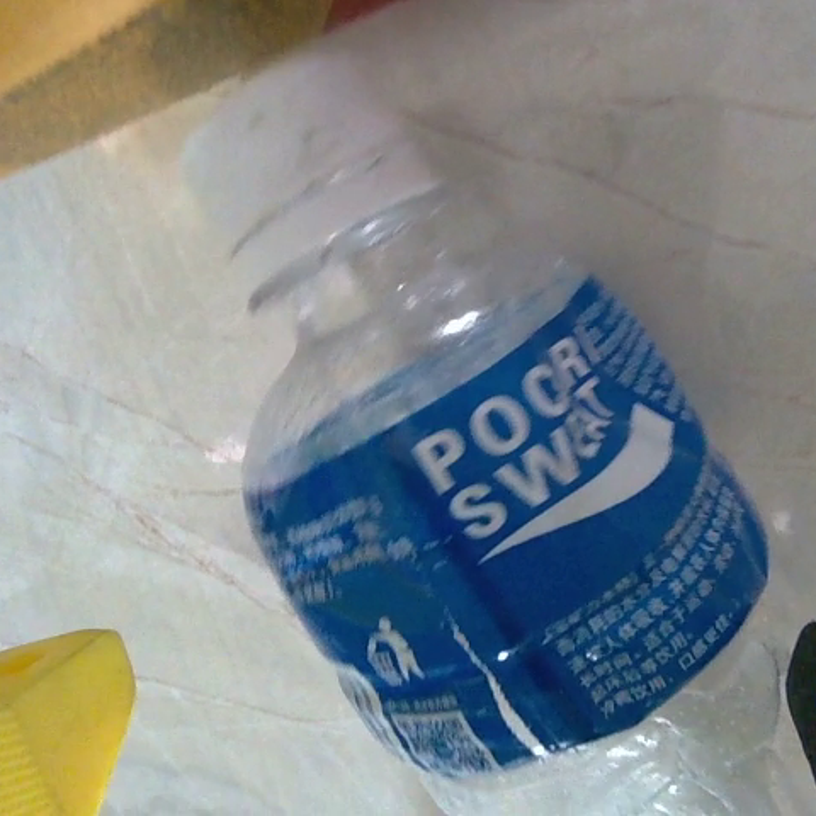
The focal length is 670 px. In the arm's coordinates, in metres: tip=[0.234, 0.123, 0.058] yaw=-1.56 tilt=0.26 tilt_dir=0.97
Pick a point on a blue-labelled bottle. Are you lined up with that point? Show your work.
Blue-labelled bottle: pixel (504, 526)
Where the gripper would land: (460, 662)
Gap right in the picture: about 0.007 m
Gap up in the picture: about 0.028 m
Picture right, in the arm's axes = (cos(yaw), sin(yaw)) = (cos(-1.56), sin(-1.56)) = (0.011, -1.000)
Picture up, in the arm's axes = (-sin(yaw), cos(yaw)) = (1.000, 0.011)
Move = gap right * picture right + gap up * picture up = 0.007 * (0.011, -1.000) + 0.028 * (1.000, 0.011) = (0.028, -0.007) m
New position = tip + move = (0.234, 0.123) + (0.028, -0.007) = (0.262, 0.116) m
Distance to move = sqrt(0.028^2 + (-0.007)^2) = 0.029 m
Lined up (within 0.02 m)? 0.029 >= 0.02, so no
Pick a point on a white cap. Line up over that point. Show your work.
White cap: pixel (300, 157)
Where the gripper would land: (460, 662)
Gap right in the picture: about -0.040 m
Gap up in the picture: about 0.069 m
Picture right, in the arm's axes = (cos(yaw), sin(yaw)) = (cos(-1.56), sin(-1.56)) = (0.011, -1.000)
Picture up, in the arm's axes = (-sin(yaw), cos(yaw)) = (1.000, 0.011)
Move = gap right * picture right + gap up * picture up = -0.040 * (0.011, -1.000) + 0.069 * (1.000, 0.011) = (0.069, 0.041) m
New position = tip + move = (0.234, 0.123) + (0.069, 0.041) = (0.303, 0.164) m
Distance to move = sqrt(0.069^2 + 0.041^2) = 0.080 m
Lined up before the move (within 0.02 m)? 0.080 >= 0.02, so no
